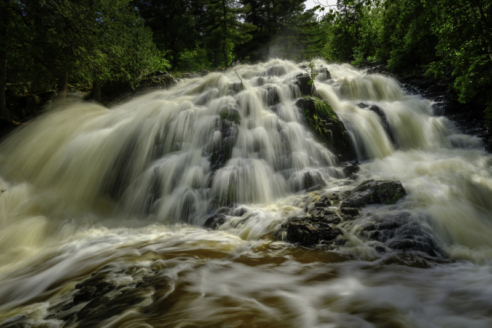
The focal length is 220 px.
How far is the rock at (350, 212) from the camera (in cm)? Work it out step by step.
Edges: (340, 210), (358, 212)
Real size: about 38.6 cm
Apparent size = sqrt((358 - 340)^2 + (212 - 210)^2) = 18 px
Depth = focal length * real size / apparent size = 220 * 38.6 / 18 = 471.8 cm
